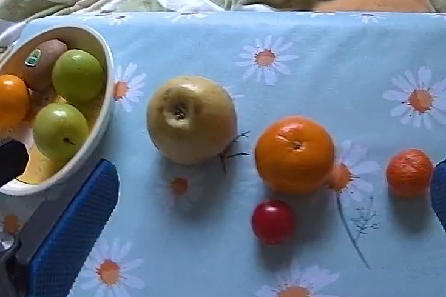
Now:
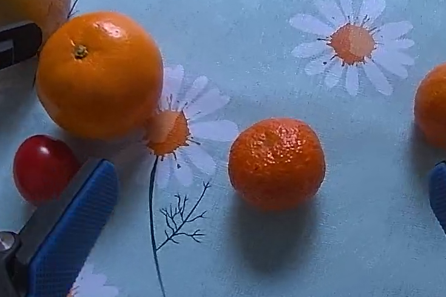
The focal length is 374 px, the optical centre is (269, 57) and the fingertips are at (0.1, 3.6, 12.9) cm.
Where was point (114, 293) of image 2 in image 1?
[337, 276]
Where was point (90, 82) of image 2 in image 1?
[308, 160]
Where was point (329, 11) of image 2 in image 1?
[402, 84]
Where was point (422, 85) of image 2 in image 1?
out of view
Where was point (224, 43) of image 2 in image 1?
[351, 118]
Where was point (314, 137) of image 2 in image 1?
[426, 155]
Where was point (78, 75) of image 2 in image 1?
[300, 158]
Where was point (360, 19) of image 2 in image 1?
[420, 85]
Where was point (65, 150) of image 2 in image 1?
[285, 205]
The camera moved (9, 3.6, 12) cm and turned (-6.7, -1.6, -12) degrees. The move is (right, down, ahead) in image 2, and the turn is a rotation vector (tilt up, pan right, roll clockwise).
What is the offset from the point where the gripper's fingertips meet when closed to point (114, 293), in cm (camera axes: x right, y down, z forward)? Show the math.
Same point in image 1: (337, 276)
Lens distortion: too large to triangulate
Depth ≈ 12.6 cm
Right of the camera ≈ -6.6 cm
Down from the camera ≈ 10.1 cm
Offset = (right, down, depth) - fingertips = (-6.6, 10.1, 12.6) - (0.1, 3.6, 12.9) = (-6.7, 6.5, -0.3) cm
Between the fingers? no
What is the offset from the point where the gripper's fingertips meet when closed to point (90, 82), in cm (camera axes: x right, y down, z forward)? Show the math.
Same point in image 1: (308, 160)
Lens distortion: too large to triangulate
Depth ≈ 13.0 cm
Right of the camera ≈ -6.8 cm
Down from the camera ≈ 1.0 cm
Offset = (right, down, depth) - fingertips = (-6.8, 1.0, 13.0) - (0.1, 3.6, 12.9) = (-6.9, -2.6, 0.1) cm
Between the fingers? no
